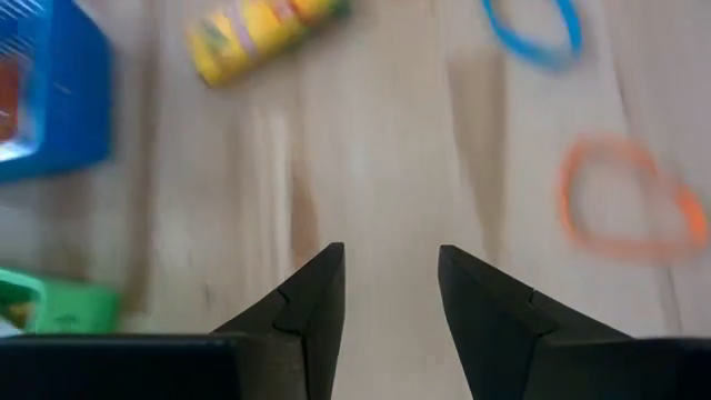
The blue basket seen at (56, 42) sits twenty-two centimetres from the gripper's fingertips.
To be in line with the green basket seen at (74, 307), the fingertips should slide sixteen centimetres left.
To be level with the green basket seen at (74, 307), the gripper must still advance six centimetres.
